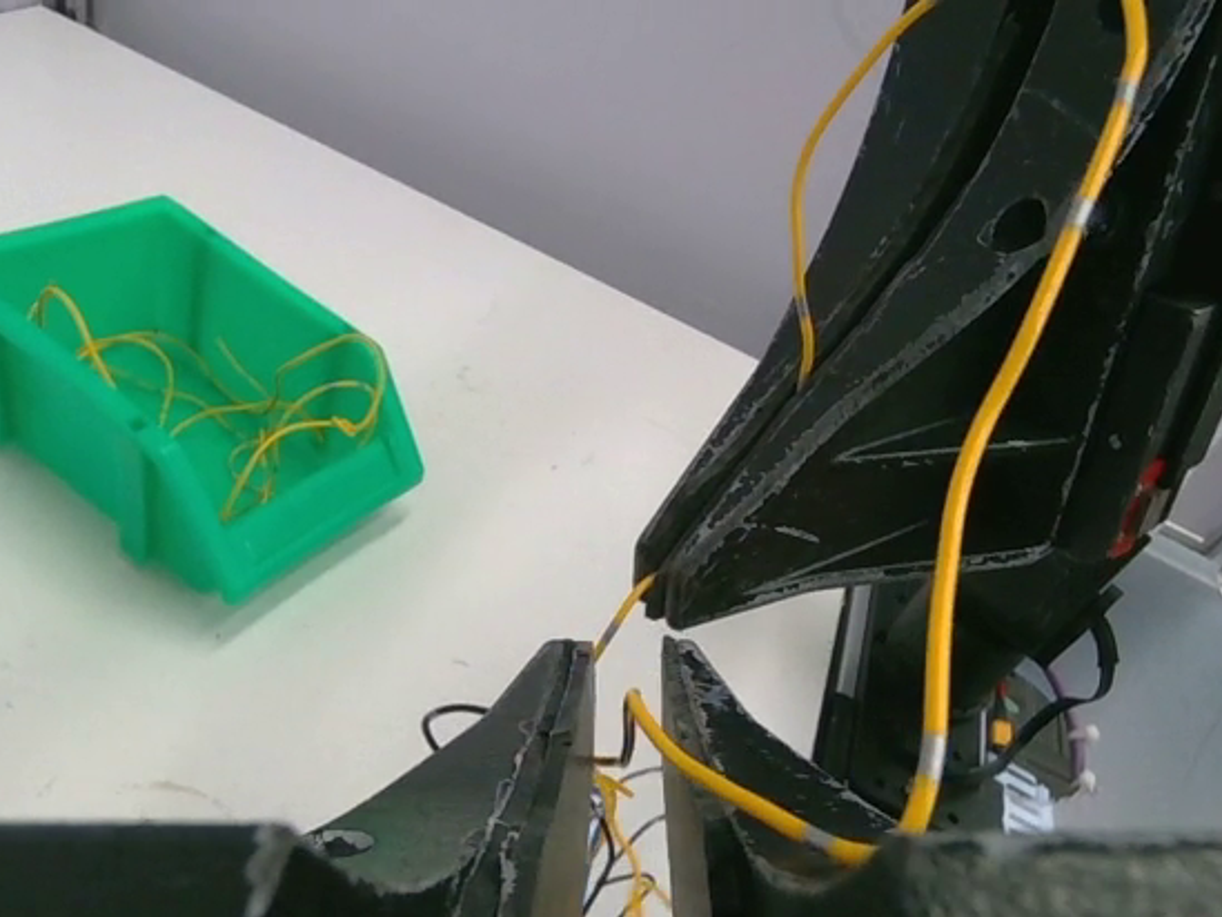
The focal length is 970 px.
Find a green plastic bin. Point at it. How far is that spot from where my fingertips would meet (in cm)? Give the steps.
Where the fingertips would meet: pixel (626, 663), depth ≈ 14.9 cm
Green plastic bin: pixel (154, 277), depth ≈ 46.9 cm
Forward = object depth - fingertip depth = 46.9 - 14.9 = 32.0 cm
Right of the fingertips ≈ -23.4 cm
Down from the fingertips ≈ -14.8 cm
Straight-line distance = √(forward² + right² + down²) = √(32.0² + (-23.4)² + (-14.8)²) = 42.3 cm
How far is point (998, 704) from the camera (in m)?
0.513
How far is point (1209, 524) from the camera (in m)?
0.729
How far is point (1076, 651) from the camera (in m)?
0.507
